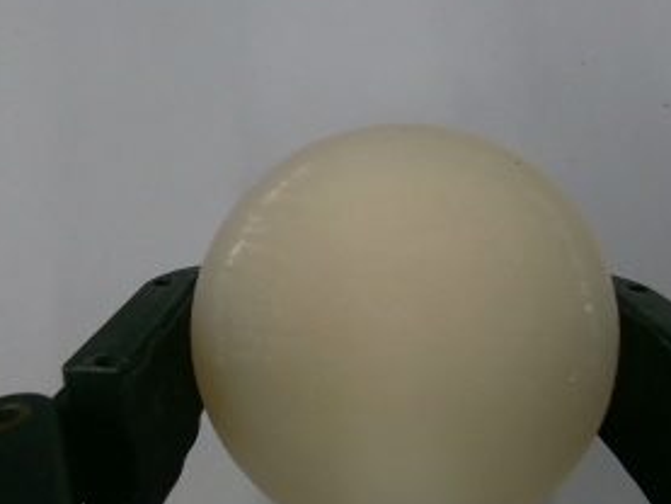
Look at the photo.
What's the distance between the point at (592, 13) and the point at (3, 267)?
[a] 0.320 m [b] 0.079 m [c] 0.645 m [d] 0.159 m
[d] 0.159 m
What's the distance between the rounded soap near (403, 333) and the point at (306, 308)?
0.014 m.
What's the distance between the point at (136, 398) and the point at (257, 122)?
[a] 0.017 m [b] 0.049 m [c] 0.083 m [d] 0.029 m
[c] 0.083 m
